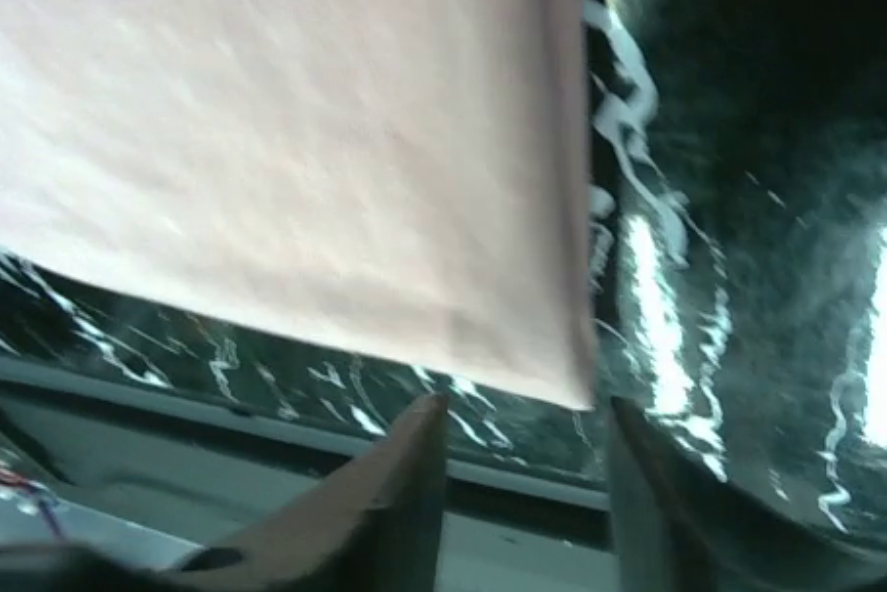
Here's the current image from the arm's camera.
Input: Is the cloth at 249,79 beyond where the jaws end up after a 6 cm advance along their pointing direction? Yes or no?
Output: No.
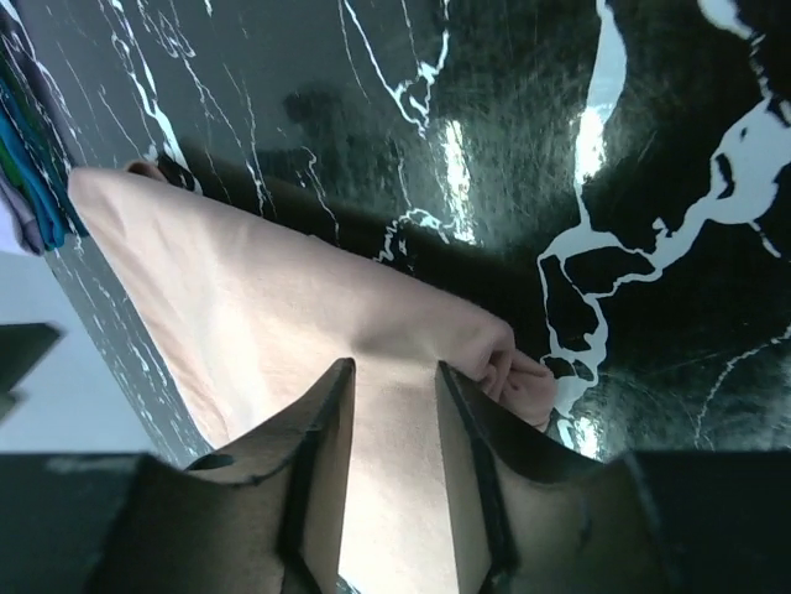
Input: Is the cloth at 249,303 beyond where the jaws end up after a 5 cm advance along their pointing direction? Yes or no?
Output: No.
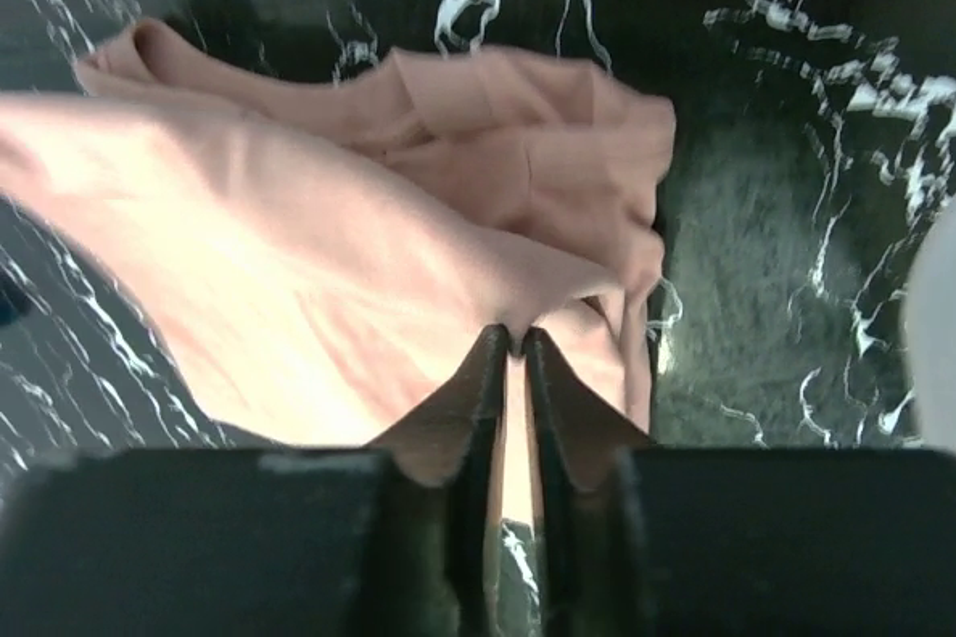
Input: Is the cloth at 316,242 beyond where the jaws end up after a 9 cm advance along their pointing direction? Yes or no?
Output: No.
